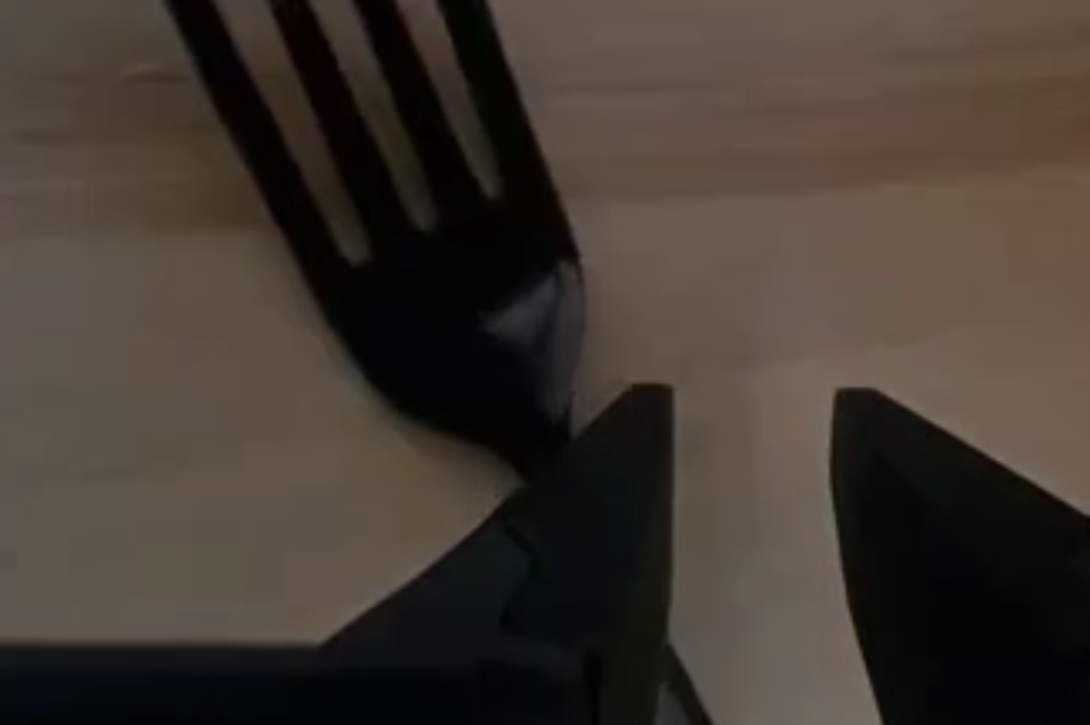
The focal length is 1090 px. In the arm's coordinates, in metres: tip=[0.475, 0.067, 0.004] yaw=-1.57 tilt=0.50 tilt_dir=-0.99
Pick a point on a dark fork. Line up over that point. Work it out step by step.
Dark fork: pixel (453, 309)
Going straight down, the gripper lands at: (723, 422)
Error right in the image ≈ -0.030 m
Error up in the image ≈ 0.014 m
Image right, in the arm's axes = (cos(yaw), sin(yaw)) = (cos(-1.57), sin(-1.57)) = (0.001, -1.000)
Image up, in the arm's axes = (-sin(yaw), cos(yaw)) = (1.000, 0.001)
Move = error right × image right + error up × image up = -0.030 × (0.001, -1.000) + 0.014 × (1.000, 0.001) = (0.014, 0.030) m
New position = tip + move = (0.475, 0.067) + (0.014, 0.030) = (0.489, 0.097) m
Length of the move = √(0.014² + 0.030²) = 0.033 m
Already lined up (within 0.02 m)? 0.033 ≥ 0.02, so no
